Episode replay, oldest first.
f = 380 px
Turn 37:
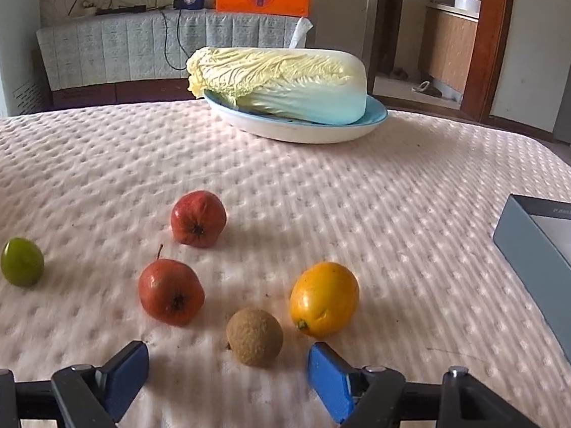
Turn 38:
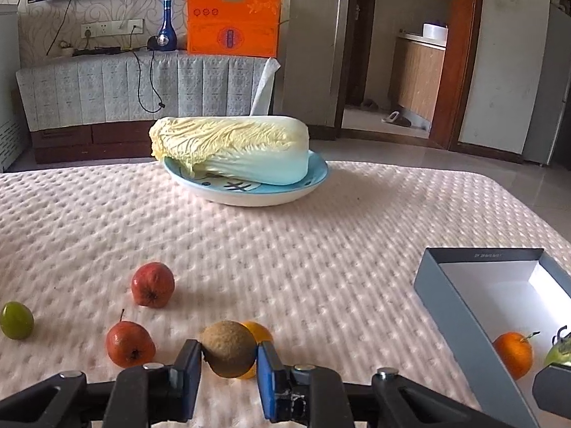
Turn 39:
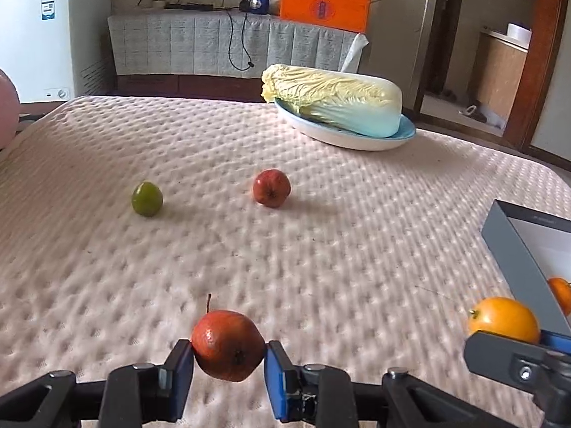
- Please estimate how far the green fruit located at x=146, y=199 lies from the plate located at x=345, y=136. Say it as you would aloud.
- Twenty-five centimetres
